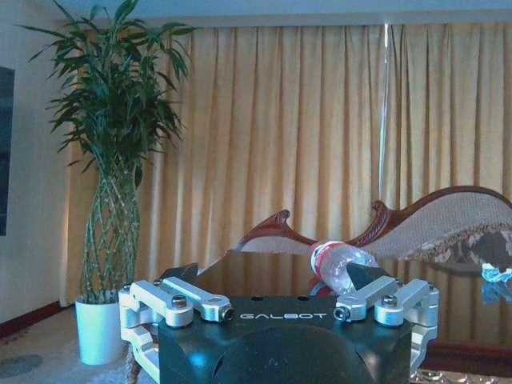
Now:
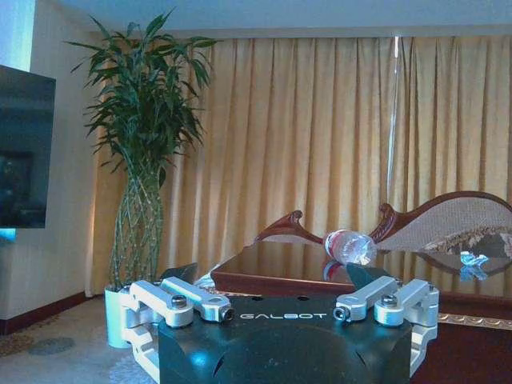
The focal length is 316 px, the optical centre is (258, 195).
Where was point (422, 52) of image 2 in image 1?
[413, 40]
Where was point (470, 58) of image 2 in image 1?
[463, 47]
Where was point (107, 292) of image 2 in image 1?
[78, 304]
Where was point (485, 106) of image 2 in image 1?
[478, 97]
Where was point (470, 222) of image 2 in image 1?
[468, 219]
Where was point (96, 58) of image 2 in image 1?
[60, 47]
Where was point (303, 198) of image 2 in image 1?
[291, 196]
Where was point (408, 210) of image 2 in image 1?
[401, 207]
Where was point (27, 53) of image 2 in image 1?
out of view
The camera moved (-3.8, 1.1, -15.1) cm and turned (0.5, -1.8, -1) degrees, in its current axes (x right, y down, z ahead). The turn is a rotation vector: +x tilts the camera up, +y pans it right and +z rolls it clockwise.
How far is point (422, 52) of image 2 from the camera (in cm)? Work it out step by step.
In image 1: (413, 40)
Lens distortion: small
Corrected for the turn = (413, 40) rotated by (-0.5, 1.8, 1) degrees = (428, 44)
Disparity in y = 44 - 52 = -8 px, too small to triangulate
Depth by eye ~ 252.2 cm
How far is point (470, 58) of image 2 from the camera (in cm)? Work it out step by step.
In image 1: (463, 47)
Lens distortion: small
Corrected for the turn = (463, 47) rotated by (-0.5, 1.8, 1) degrees = (479, 51)
Disparity in x = 479 - 470 = 9 px, too small to triangulate
Depth by eye ~ 248.2 cm
